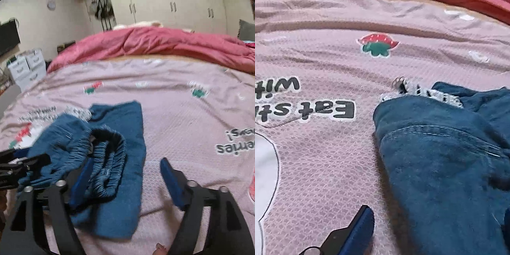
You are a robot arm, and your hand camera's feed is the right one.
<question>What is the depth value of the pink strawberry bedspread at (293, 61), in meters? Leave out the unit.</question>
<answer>0.238</answer>
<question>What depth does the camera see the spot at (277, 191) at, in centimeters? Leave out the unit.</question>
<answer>14.5</answer>
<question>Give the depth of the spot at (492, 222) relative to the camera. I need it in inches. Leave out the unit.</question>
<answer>3.7</answer>
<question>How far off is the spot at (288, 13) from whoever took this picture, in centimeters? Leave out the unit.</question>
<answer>32.5</answer>
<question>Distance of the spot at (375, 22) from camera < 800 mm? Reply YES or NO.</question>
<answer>YES.</answer>
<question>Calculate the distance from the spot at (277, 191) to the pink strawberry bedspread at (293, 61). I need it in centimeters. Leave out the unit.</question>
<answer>15.4</answer>
